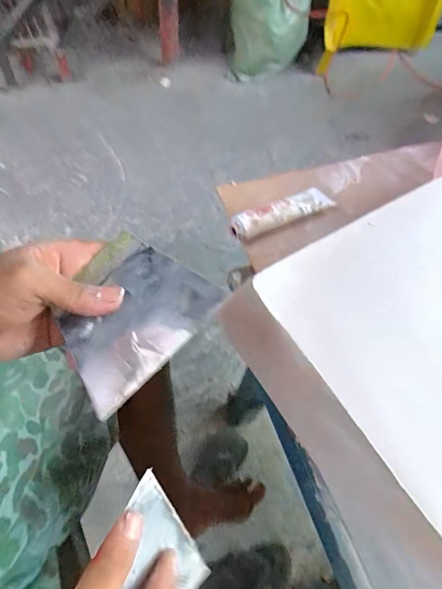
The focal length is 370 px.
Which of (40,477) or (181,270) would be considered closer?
(181,270)

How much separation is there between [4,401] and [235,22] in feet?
6.600

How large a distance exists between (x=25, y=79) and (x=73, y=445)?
6.880 feet

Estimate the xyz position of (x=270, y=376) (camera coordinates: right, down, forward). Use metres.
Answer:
(0.048, 0.080, 0.361)

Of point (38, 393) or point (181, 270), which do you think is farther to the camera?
point (38, 393)

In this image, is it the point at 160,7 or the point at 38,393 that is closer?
the point at 38,393

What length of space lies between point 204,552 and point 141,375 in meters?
0.947

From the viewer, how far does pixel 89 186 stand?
159.9 centimetres

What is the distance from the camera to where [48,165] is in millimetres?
1588

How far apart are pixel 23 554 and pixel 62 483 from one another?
6.6cm

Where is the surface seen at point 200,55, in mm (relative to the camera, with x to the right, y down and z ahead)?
(-108, -1233, 1909)

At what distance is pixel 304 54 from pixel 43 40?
1325 mm

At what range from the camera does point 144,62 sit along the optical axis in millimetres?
2014

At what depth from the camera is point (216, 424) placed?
110.3 cm

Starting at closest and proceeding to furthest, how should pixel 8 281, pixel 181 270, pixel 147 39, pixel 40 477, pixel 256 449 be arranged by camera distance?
pixel 8 281
pixel 181 270
pixel 40 477
pixel 256 449
pixel 147 39

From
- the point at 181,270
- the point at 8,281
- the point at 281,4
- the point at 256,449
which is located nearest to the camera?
the point at 8,281

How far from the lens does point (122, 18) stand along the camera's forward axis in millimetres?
2092

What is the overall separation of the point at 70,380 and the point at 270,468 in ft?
2.659

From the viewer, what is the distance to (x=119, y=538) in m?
0.190

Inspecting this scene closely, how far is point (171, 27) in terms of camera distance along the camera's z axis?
188.5 centimetres

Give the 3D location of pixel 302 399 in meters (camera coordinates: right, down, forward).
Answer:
(0.073, 0.094, 0.331)

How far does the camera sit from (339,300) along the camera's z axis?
36.9cm

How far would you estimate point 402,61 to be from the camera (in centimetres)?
193.5
